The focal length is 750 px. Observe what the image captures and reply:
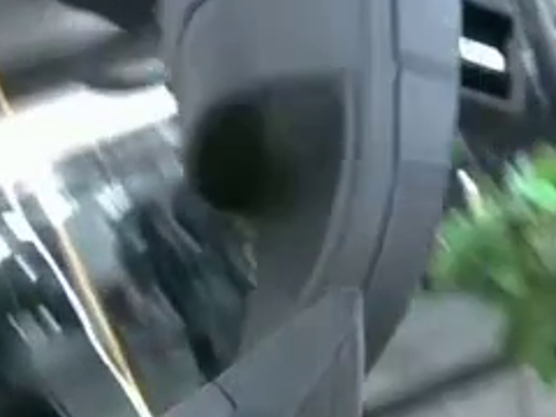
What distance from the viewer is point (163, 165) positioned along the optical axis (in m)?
3.746

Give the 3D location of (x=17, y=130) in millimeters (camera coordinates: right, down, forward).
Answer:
(-1170, -362, 3727)

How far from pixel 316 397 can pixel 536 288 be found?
1.541 ft

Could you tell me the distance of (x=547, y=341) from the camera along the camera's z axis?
1.712ft

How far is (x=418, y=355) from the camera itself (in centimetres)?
357.1

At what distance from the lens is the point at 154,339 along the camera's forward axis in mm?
3720

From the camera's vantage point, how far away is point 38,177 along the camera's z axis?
373.9 cm

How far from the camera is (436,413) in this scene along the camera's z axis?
3604mm

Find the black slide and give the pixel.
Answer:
(313, 49)

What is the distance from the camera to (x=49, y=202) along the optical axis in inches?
147.01

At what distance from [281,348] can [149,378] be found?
376.0 cm

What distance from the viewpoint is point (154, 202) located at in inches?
146.56

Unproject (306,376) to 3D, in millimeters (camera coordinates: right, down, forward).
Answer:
(3, 17, 76)
